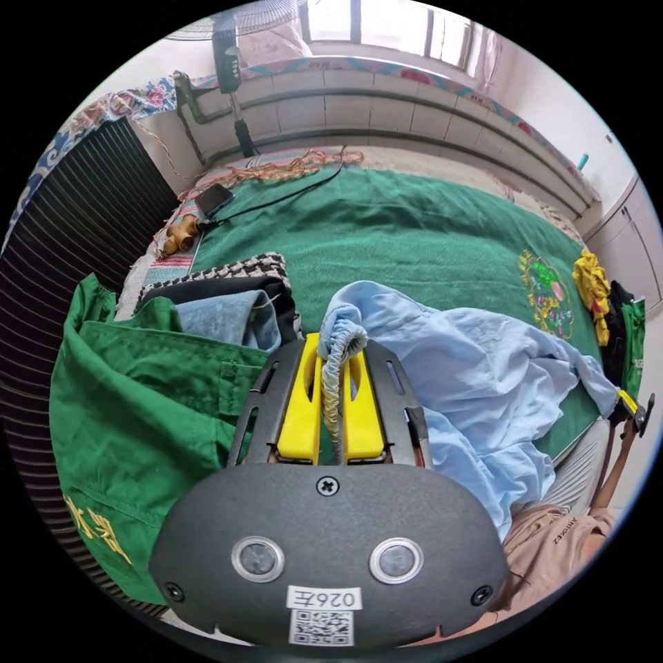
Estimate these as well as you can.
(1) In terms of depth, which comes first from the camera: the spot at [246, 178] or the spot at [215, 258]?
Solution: the spot at [215, 258]
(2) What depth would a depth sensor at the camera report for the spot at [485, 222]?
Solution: ~50.0 centimeters
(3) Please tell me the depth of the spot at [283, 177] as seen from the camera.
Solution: ~50.5 centimeters
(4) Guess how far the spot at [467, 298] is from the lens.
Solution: ~42.3 centimeters
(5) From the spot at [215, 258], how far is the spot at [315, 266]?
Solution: ~28.3 centimeters
